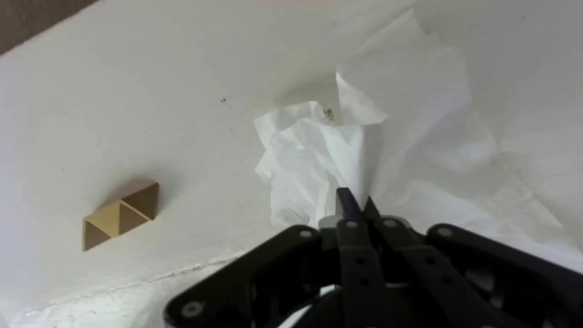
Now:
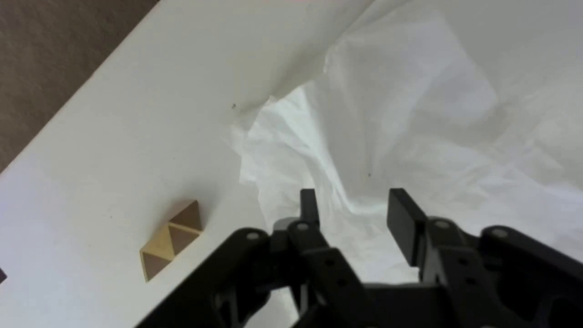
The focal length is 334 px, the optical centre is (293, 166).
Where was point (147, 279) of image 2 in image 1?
[84, 248]
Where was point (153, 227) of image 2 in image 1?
[104, 197]
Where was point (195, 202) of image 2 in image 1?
[155, 185]
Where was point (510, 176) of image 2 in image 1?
hidden
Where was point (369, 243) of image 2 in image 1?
hidden
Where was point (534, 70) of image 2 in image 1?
[531, 165]
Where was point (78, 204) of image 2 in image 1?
[28, 149]
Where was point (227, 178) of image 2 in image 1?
[195, 172]
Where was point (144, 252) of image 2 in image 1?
[87, 221]
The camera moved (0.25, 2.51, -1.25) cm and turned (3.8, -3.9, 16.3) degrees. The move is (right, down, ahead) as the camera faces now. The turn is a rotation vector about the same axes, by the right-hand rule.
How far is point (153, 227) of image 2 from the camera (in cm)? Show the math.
Match in image 1: (104, 197)
Lens distortion: small
Corrected for the turn = (104, 197) rotated by (-3.8, 3.9, -16.3) degrees = (149, 266)
Disparity in y = 266 - 227 = 39 px
Pixels from centre = 266 - 166 = 100 px
Depth = (focal length * move down - pixels from centre * move ahead) / disparity = (334 * 2.51 - 100 * (-1.25)) / 39 = (838.34 - (-125)) / 39 = 963.34 / 39 = 24.7 cm
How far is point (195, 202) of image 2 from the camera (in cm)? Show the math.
Match in image 1: (155, 185)
Lens distortion: small
Corrected for the turn = (155, 185) rotated by (-3.8, 3.9, -16.3) degrees = (193, 241)
Disparity in y = 241 - 202 = 39 px
Pixels from centre = 241 - 166 = 75 px
Depth = (focal length * move down - pixels from centre * move ahead) / disparity = (334 * 2.51 - 75 * (-1.25)) / 39 = (838.34 - (-93.75)) / 39 = 932.09 / 39 = 23.9 cm
